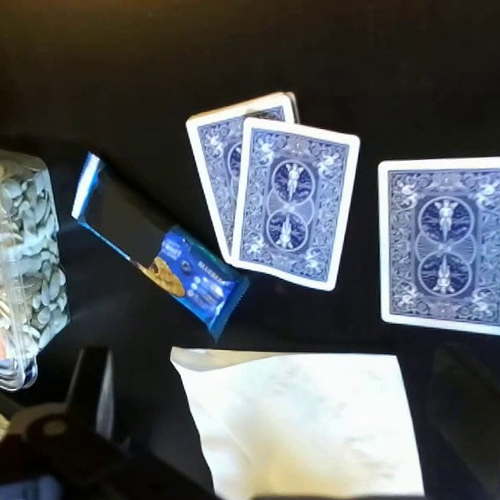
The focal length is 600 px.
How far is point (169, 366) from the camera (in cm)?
44.7
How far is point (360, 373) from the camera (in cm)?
34.9
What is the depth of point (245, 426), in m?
0.41
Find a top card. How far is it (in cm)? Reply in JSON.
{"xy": [298, 157], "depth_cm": 31.7}
